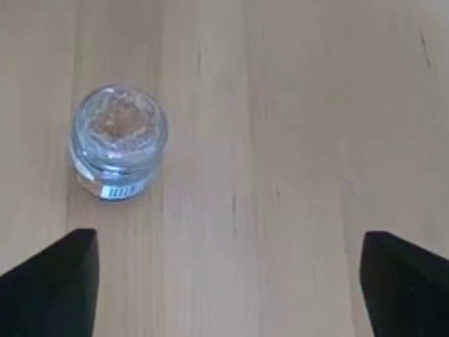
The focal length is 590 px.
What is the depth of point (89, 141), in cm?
23.9
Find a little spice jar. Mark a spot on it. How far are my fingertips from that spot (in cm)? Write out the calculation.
Where the fingertips would meet: at (237, 257), depth ≈ 10.9 cm
Little spice jar: at (118, 141), depth ≈ 23.7 cm
Ahead = object depth − fingertip depth = 23.7 − 10.9 = 12.8 cm
Right of the fingertips ≈ -3.6 cm
Down from the fingertips ≈ -2.5 cm
Distance = √(ahead² + right² + down²) = √(12.8² + (-3.6)² + (-2.5)²) = 13.5 cm
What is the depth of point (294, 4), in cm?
34.6
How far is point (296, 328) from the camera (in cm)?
28.1
